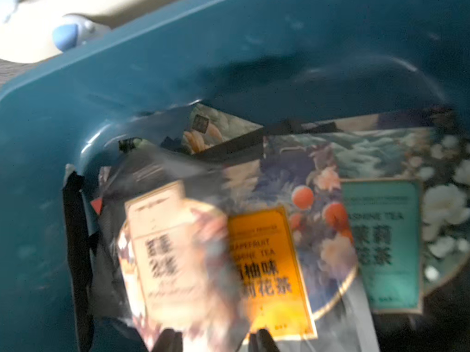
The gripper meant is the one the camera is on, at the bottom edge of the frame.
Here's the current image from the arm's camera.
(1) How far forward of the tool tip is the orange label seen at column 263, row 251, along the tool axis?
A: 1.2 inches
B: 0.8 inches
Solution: A
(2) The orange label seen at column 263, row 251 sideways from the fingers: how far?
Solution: Right by 0.6 inches.
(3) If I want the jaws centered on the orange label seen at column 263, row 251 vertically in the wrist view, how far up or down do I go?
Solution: Up by 0.3 inches.
